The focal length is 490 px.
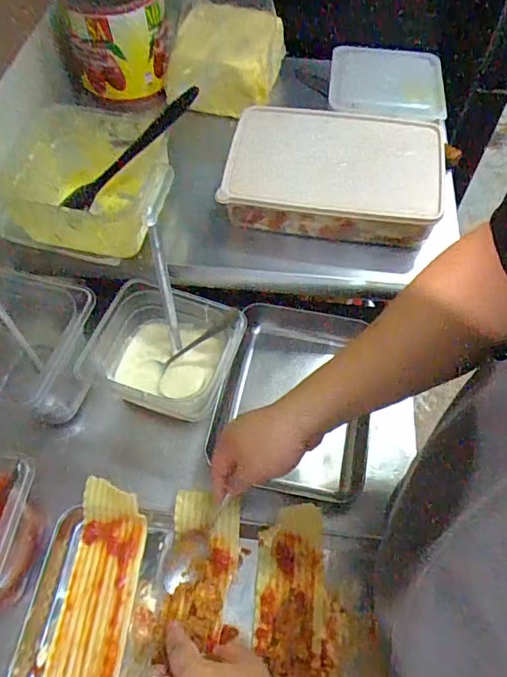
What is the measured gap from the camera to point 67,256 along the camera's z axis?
62.9 centimetres

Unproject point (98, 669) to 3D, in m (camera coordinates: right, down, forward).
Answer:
(-0.161, 0.344, 0.512)

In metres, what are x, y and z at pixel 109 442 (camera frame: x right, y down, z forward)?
(-0.185, 0.134, 0.633)

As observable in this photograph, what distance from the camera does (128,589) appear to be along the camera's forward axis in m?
0.550

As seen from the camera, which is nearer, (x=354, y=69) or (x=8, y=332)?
(x=8, y=332)

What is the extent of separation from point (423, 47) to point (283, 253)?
1.488 ft

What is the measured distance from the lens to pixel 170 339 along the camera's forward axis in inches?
26.00

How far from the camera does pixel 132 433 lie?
2.107ft

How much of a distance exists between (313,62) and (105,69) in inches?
13.49

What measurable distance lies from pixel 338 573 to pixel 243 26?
71.3 centimetres

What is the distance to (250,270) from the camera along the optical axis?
64.1 cm

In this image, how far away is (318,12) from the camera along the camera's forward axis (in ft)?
2.291

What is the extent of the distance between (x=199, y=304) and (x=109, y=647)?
0.398 meters

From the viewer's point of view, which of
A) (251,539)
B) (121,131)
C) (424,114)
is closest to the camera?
(251,539)

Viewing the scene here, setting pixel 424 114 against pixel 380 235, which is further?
pixel 424 114

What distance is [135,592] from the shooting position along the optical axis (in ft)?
1.799

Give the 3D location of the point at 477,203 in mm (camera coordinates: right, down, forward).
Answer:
(803, -484, 1711)

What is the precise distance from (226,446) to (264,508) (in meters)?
0.133

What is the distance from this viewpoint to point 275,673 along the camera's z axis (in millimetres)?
503

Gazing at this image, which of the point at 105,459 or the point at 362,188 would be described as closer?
the point at 105,459

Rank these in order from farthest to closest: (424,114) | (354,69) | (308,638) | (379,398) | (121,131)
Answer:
1. (354,69)
2. (424,114)
3. (121,131)
4. (308,638)
5. (379,398)

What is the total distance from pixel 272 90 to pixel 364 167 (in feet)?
0.718

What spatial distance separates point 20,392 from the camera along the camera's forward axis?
610mm
